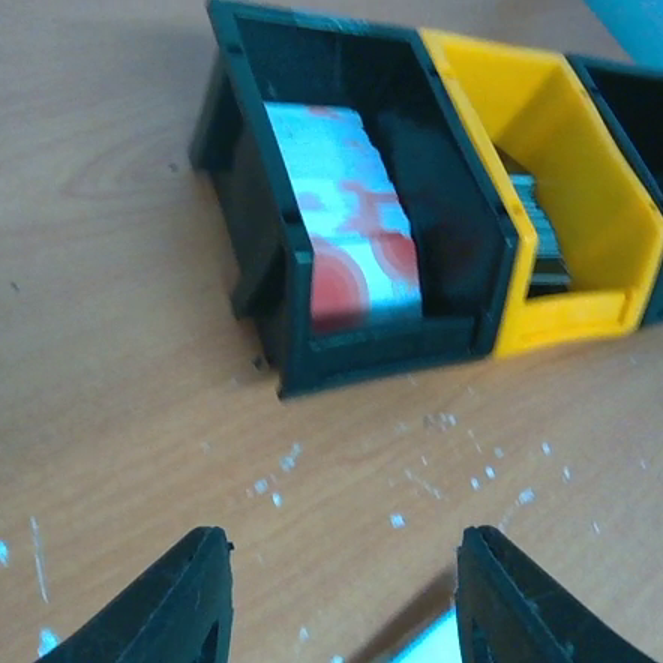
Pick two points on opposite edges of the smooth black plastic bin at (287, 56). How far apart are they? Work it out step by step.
Actual size ≈ 12.8 cm
Opposite edges: (224, 212), (468, 142)
Apparent size = √((468 − 224)² + (212 − 142)²) = 254 px
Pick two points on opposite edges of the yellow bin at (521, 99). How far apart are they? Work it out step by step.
Actual size ≈ 18.9 cm
Opposite edges: (525, 48), (592, 336)
Apparent size = √((592 − 525)² + (336 − 48)²) = 296 px
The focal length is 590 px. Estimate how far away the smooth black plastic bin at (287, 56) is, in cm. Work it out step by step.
Distance = focal length × actual size ÷ apparent size = 590 × 12.8 ÷ 254 = 29.7 cm
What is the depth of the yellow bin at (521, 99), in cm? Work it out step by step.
Distance = focal length × actual size ÷ apparent size = 590 × 18.9 ÷ 296 = 37.7 cm
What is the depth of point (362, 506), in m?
0.273
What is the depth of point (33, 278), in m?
0.258
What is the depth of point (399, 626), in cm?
25.5
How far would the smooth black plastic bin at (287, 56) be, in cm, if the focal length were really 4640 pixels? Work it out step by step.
Distance = focal length × actual size ÷ apparent size = 4640 × 12.8 ÷ 254 = 233.8 cm
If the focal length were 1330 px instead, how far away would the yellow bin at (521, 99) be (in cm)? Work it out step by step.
Distance = focal length × actual size ÷ apparent size = 1330 × 18.9 ÷ 296 = 84.9 cm
